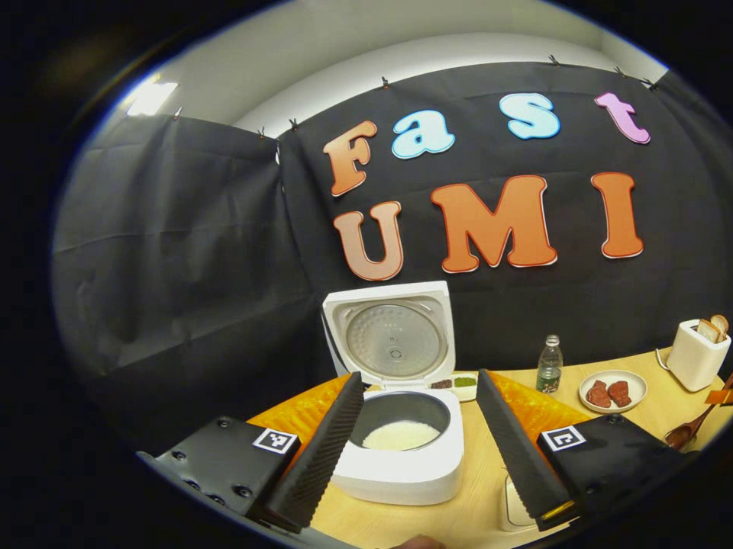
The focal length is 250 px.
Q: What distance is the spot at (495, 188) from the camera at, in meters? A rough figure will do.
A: 0.58 m.
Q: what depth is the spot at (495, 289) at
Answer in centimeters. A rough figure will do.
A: 62 cm.
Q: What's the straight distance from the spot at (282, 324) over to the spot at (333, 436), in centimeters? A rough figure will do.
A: 93 cm.
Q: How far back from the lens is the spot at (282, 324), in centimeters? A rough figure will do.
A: 94 cm.
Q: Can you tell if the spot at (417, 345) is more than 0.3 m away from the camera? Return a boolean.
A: True
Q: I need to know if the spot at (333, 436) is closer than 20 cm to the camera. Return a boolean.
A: True
